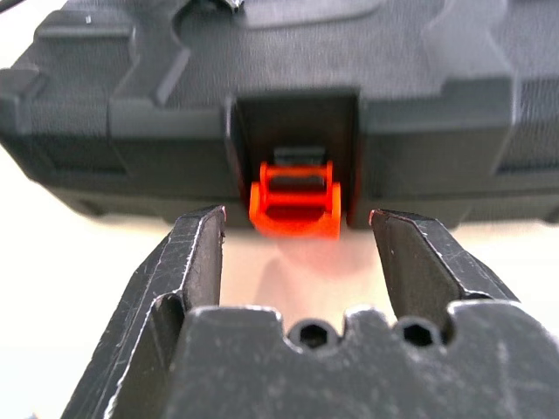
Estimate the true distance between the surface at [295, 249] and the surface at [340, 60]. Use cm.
7.1 cm

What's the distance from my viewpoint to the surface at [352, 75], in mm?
101 mm

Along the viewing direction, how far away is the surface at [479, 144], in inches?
3.8 in

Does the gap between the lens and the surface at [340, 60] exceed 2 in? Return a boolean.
true

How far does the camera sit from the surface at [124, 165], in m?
0.119 m

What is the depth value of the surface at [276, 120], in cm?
10.5 cm

